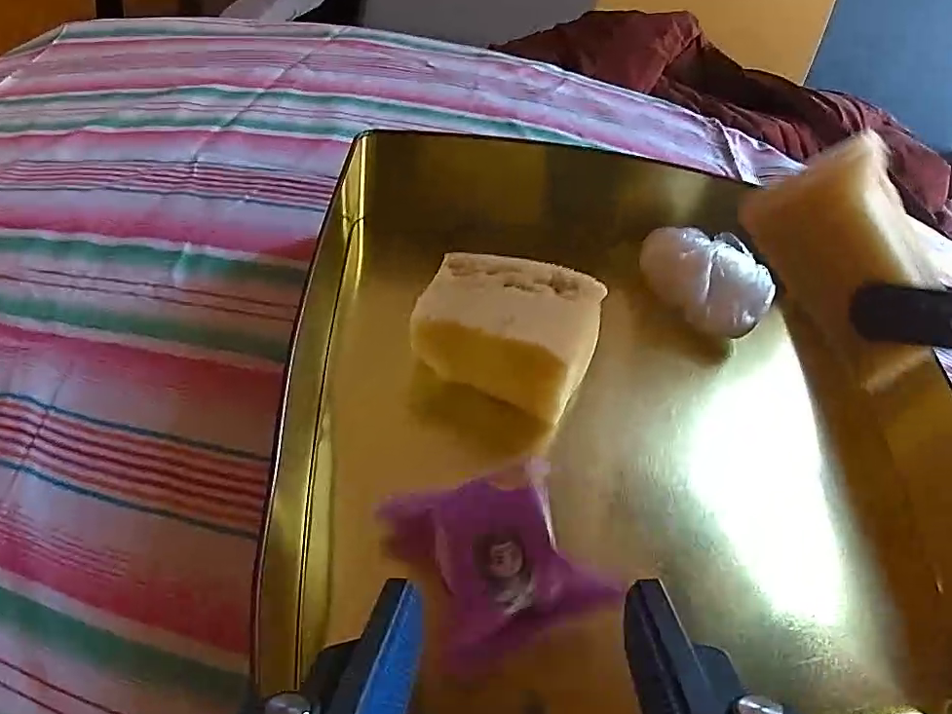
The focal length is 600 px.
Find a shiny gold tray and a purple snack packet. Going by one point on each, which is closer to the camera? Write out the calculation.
Shiny gold tray: pixel (829, 535), depth ≈ 23.6 cm
Purple snack packet: pixel (488, 539), depth ≈ 16.2 cm
Compare the depths: 16.2 < 23.6
Closer: purple snack packet
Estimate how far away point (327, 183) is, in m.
0.299
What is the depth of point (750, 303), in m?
0.269
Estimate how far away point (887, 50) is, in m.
0.743
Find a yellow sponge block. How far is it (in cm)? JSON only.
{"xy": [511, 328], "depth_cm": 21.1}
